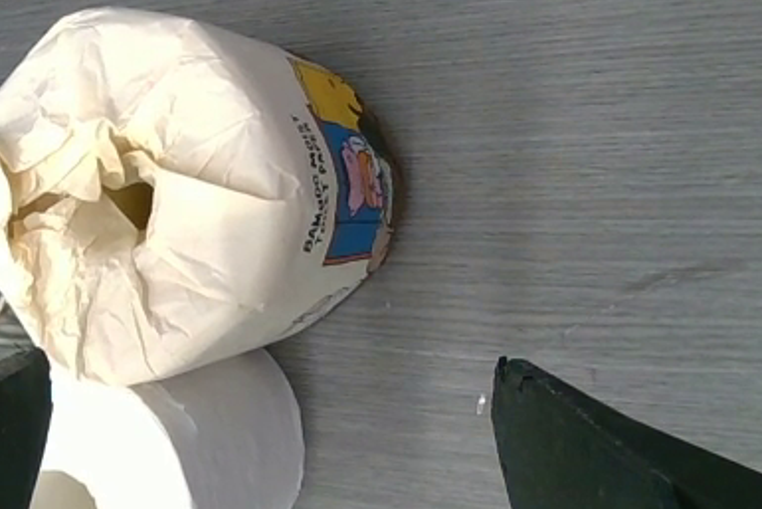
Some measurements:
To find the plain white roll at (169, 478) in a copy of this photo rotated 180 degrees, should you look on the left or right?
right

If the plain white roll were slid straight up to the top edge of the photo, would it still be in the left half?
yes

